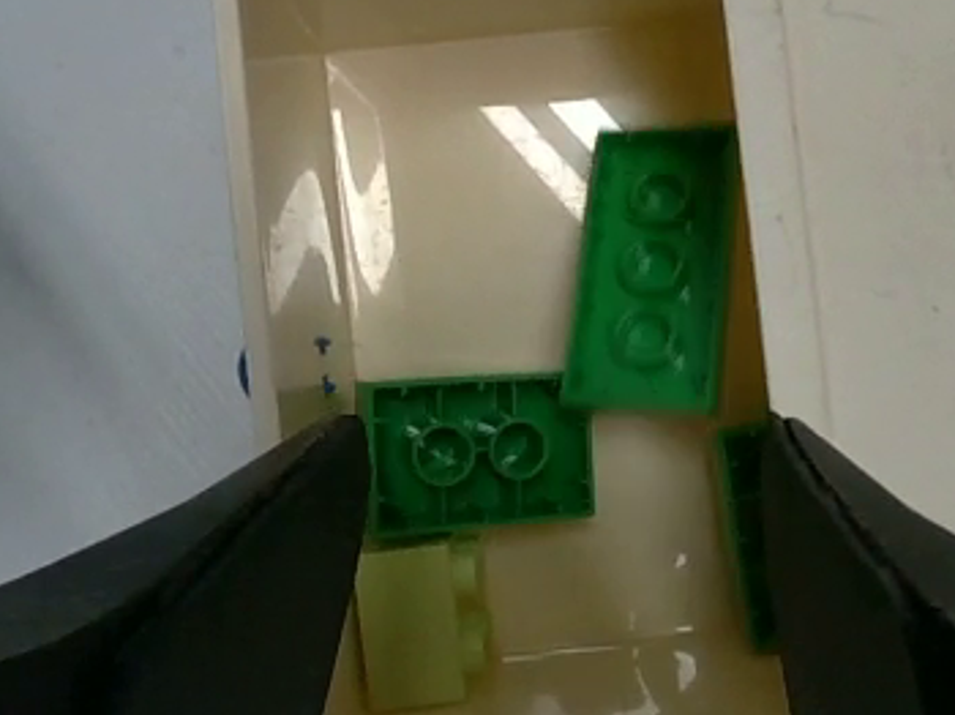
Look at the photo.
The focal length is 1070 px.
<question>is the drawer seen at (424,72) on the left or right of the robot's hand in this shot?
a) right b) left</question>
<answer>b) left</answer>
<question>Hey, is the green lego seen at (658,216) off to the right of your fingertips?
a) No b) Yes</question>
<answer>b) Yes</answer>
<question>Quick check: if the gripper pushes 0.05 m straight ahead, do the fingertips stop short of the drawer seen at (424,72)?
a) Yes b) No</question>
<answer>a) Yes</answer>
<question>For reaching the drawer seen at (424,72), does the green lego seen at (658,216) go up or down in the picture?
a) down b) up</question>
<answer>b) up</answer>
